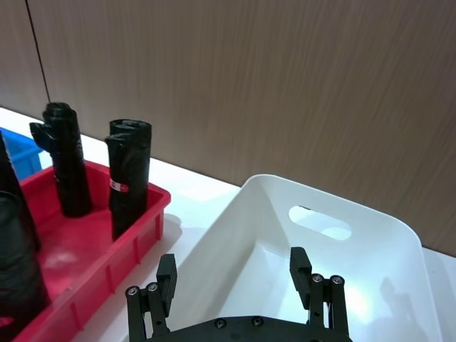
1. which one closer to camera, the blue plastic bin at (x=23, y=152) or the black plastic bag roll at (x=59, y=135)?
The black plastic bag roll
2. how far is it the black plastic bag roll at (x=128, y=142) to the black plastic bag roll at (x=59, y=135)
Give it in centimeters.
10.0 centimetres
